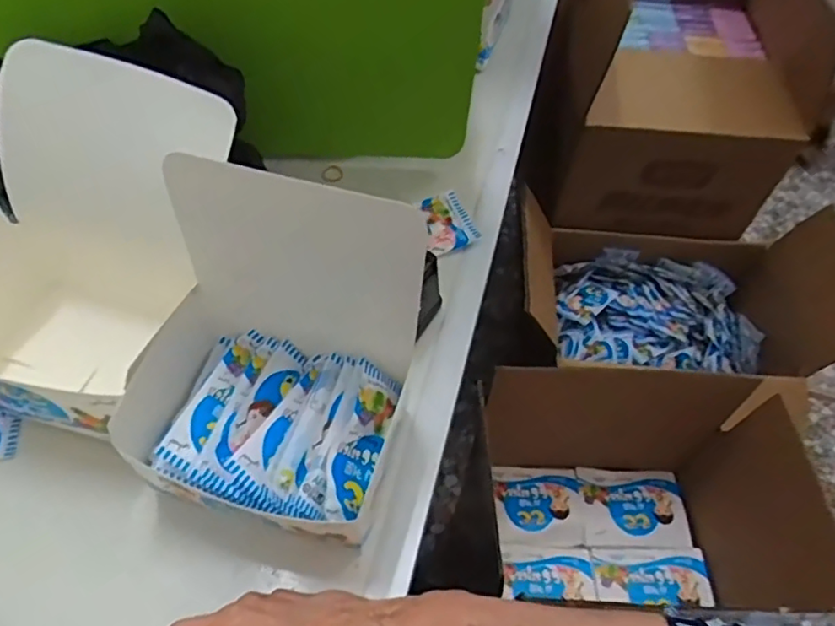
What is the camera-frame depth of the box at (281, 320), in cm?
34.1
